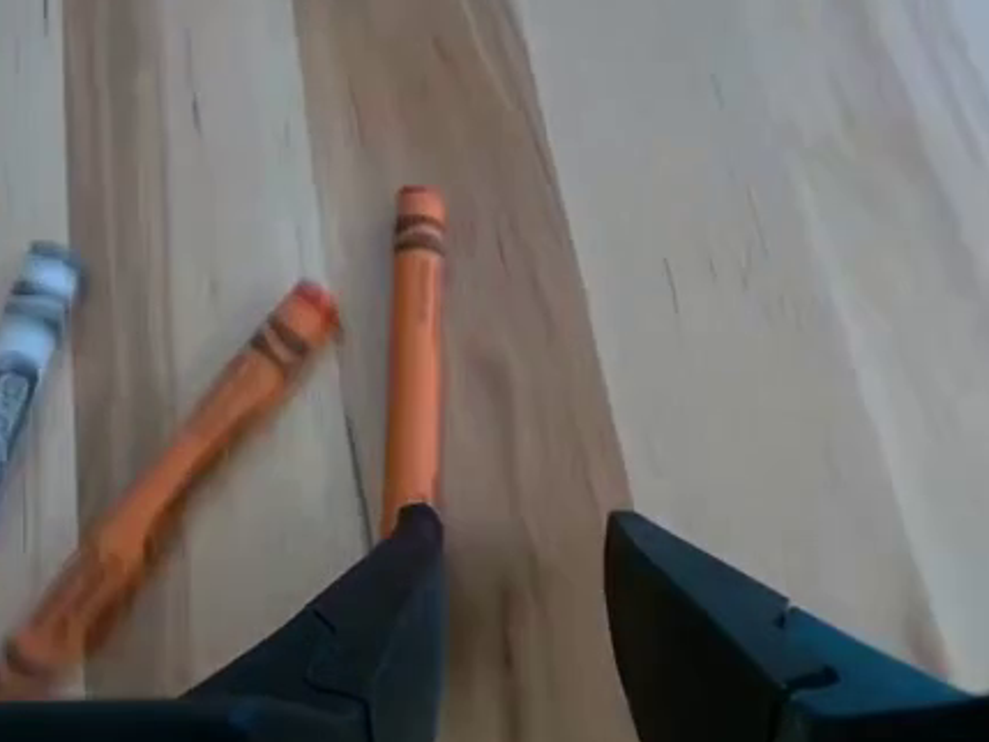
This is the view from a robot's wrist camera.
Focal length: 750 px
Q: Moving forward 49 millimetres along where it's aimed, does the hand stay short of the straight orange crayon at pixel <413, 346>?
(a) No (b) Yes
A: a
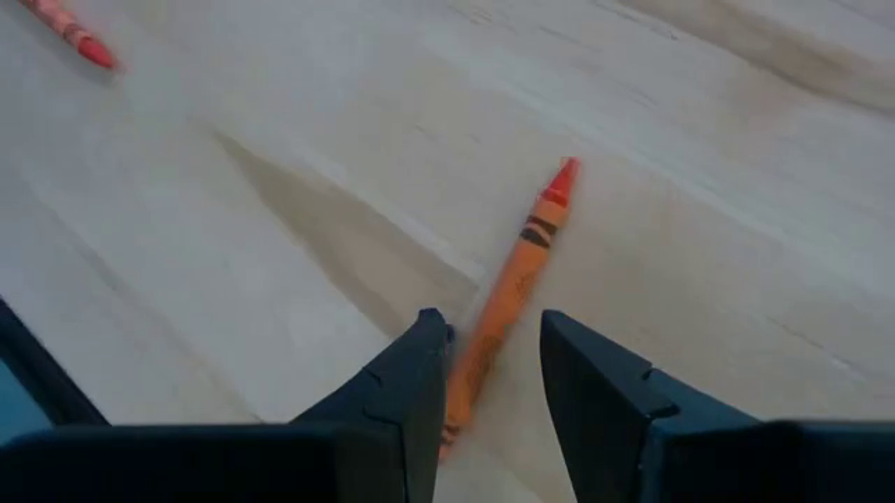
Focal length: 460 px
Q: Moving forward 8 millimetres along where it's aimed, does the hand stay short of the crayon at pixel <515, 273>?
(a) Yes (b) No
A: a
